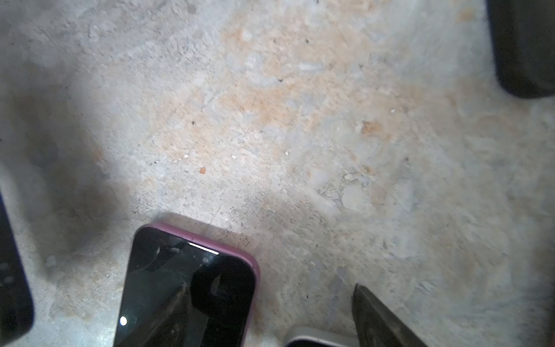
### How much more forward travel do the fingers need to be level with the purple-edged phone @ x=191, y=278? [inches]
Roughly 0.3 inches.

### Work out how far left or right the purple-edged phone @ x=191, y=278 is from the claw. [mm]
Roughly 37 millimetres left.

